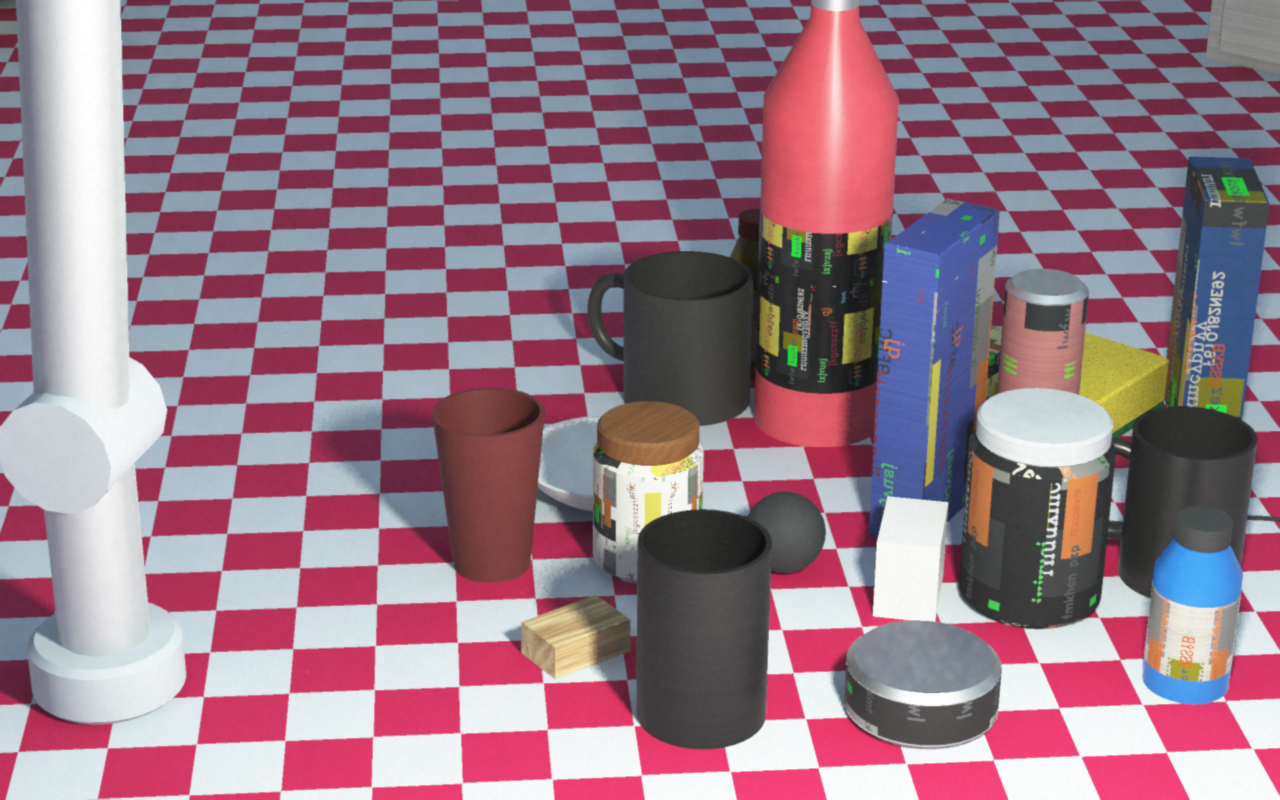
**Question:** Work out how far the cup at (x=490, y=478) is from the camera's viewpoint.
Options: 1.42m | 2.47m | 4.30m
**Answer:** 1.42m

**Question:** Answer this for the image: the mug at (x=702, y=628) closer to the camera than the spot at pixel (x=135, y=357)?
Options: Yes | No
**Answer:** Yes

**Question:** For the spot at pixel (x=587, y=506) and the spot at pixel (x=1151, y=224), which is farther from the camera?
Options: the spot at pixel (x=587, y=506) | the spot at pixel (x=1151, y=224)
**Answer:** the spot at pixel (x=1151, y=224)

